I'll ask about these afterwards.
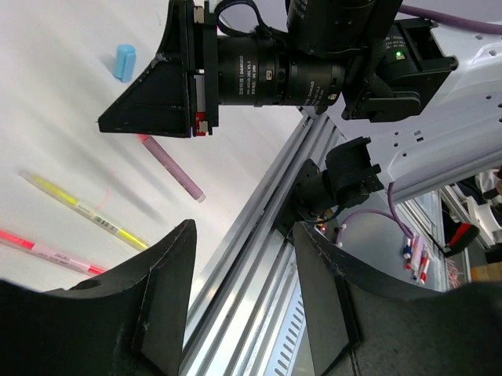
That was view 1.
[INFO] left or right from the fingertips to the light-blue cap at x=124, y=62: left
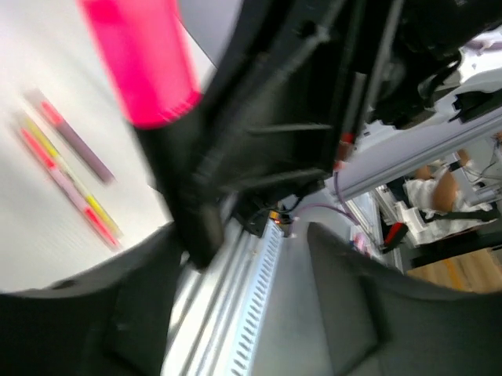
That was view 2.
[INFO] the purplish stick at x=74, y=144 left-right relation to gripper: left
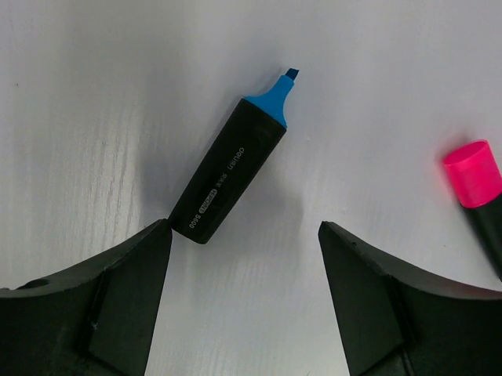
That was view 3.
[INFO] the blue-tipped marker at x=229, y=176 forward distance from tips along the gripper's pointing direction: 19 mm
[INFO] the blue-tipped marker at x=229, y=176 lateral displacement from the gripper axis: left: 9 mm
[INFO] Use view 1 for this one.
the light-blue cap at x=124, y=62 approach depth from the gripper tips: 284 mm
